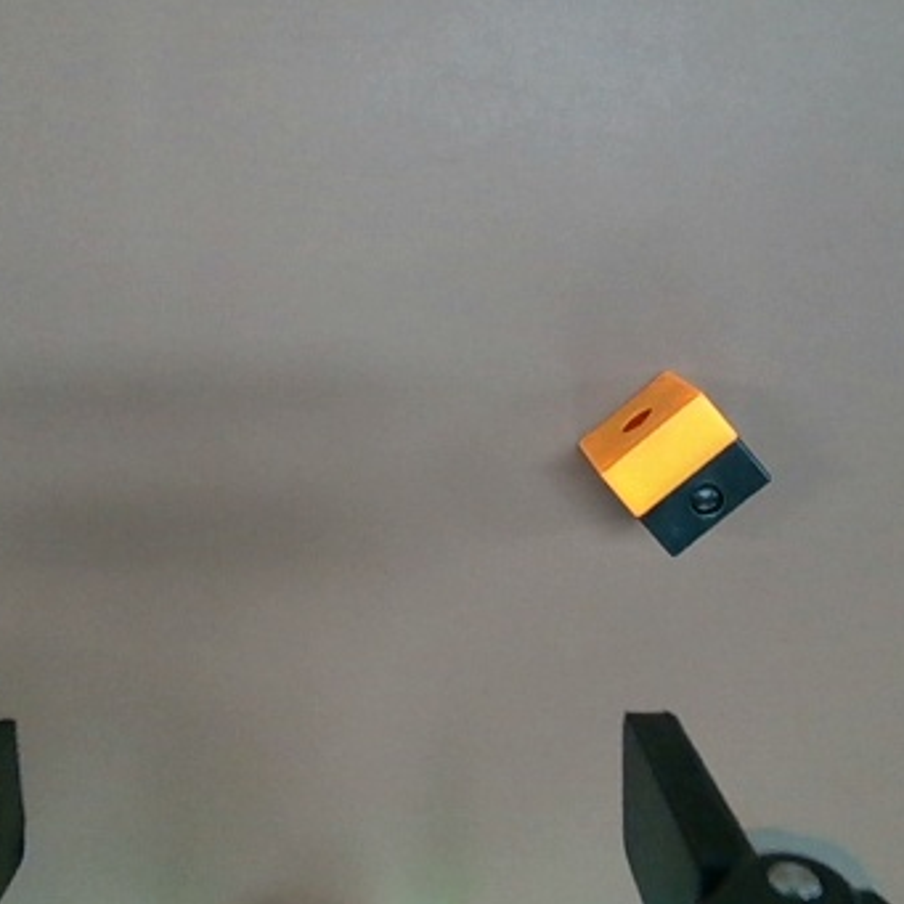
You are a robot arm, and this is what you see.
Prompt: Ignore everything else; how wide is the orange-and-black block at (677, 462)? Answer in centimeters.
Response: 7.2 centimeters

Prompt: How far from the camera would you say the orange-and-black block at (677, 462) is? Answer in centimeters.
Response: 56.9 centimeters

